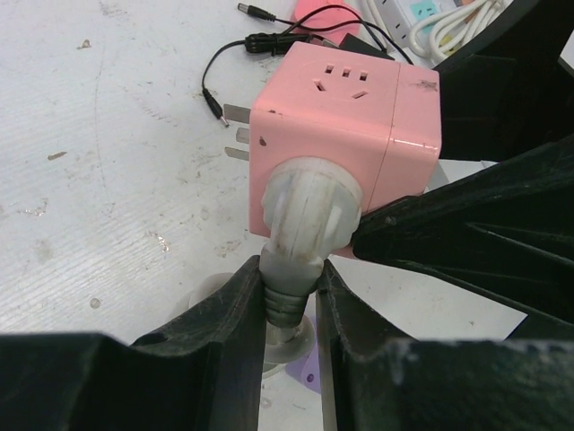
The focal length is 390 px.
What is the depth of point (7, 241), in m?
0.26
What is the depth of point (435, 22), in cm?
39.3
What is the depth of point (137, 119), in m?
0.30
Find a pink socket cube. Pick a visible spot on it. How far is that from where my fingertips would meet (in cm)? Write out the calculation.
Where the fingertips would meet: pixel (292, 264), depth ≈ 14.9 cm
Pink socket cube: pixel (345, 109), depth ≈ 12.0 cm
Ahead = object depth − fingertip depth = 12.0 − 14.9 = -2.9 cm
Right of the fingertips ≈ 1.8 cm
Down from the fingertips ≈ -5.1 cm
Straight-line distance = √(ahead² + right² + down²) = √((-2.9)² + 1.8² + (-5.1)²) = 6.1 cm
